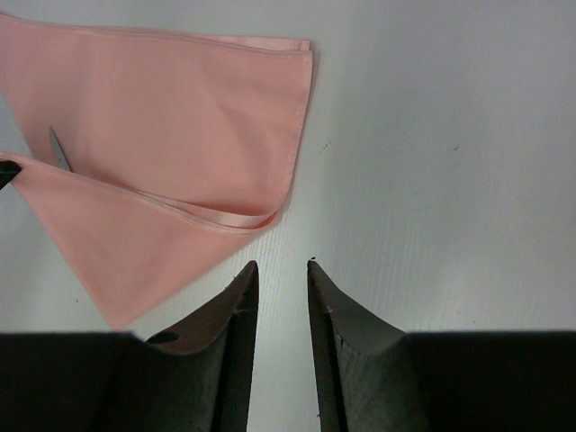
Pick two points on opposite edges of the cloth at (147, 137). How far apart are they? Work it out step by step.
Physical size ~ 31.2 cm
Edges: (132, 320), (157, 30)
Size in the image = sqrt((157 - 132)**2 + (320 - 30)**2) = 291 px
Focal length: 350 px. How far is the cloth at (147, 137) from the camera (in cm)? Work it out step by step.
Distance from the camera = focal length * physical size / size in the image = 350 * 31.2 / 291 = 37.5 cm
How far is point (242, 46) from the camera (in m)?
0.33
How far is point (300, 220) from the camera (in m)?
0.32
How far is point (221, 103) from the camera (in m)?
0.34
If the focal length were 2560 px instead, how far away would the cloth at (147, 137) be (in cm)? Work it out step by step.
Distance from the camera = focal length * physical size / size in the image = 2560 * 31.2 / 291 = 274.5 cm
